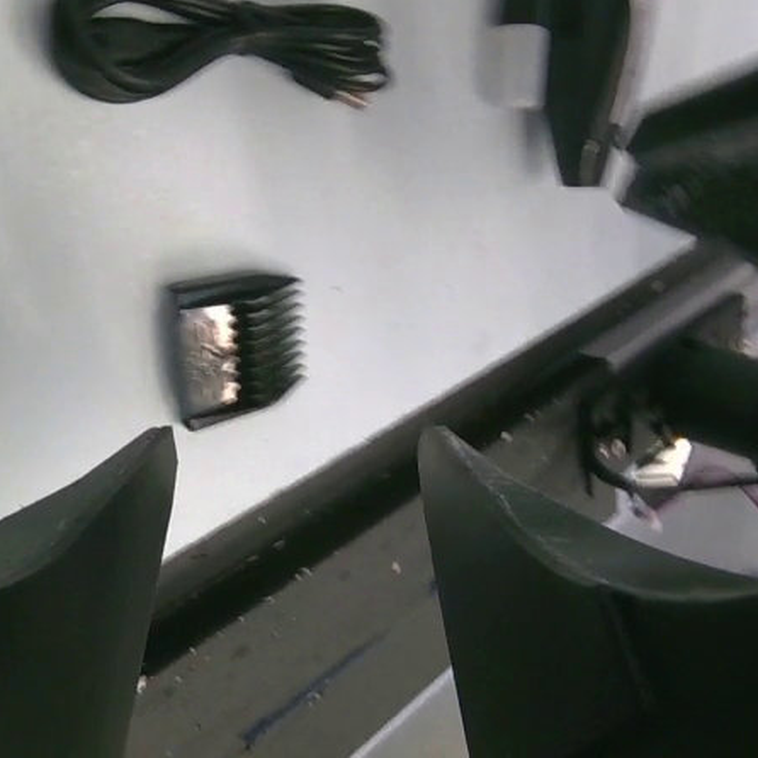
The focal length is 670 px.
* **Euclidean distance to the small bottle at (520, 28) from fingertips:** 0.207 m
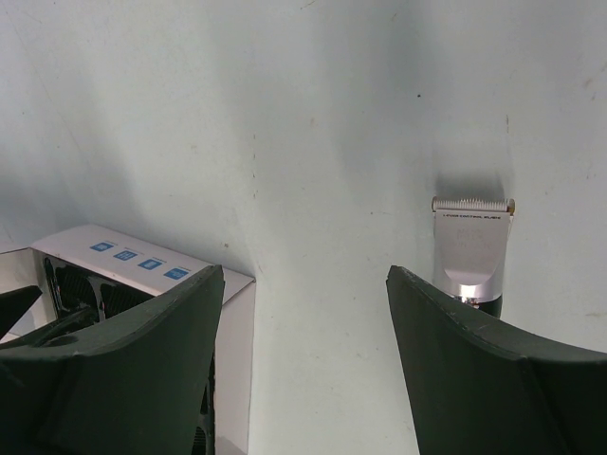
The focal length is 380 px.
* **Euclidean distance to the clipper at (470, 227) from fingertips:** 0.115 m
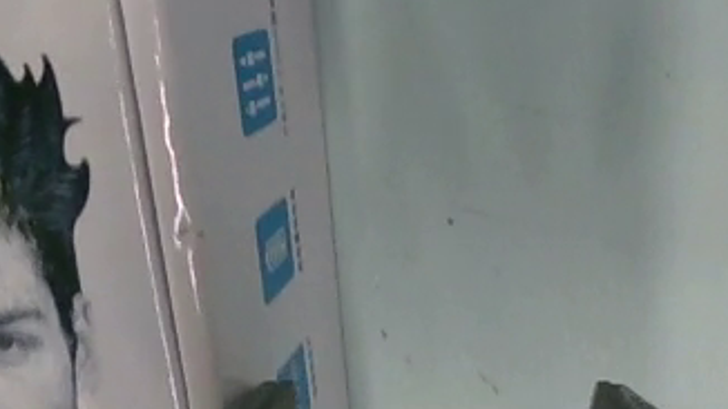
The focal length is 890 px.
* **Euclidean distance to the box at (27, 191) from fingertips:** 0.072 m
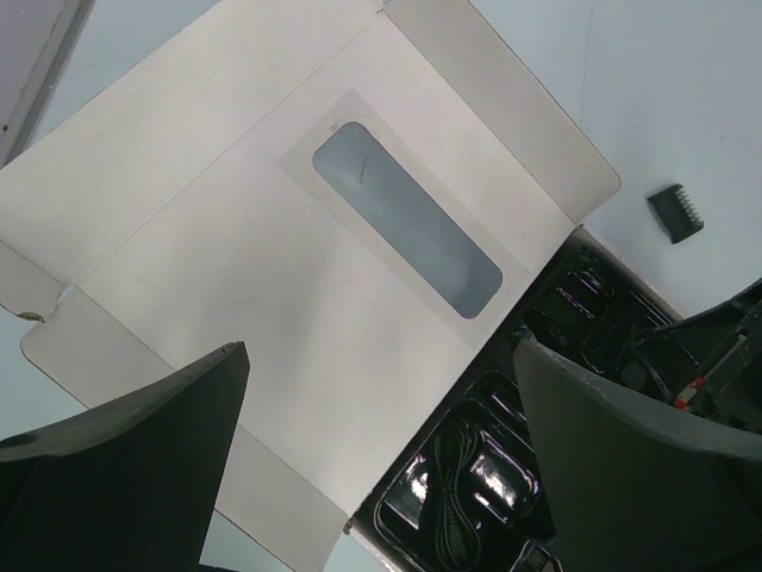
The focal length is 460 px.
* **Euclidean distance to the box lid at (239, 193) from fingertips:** 0.179 m
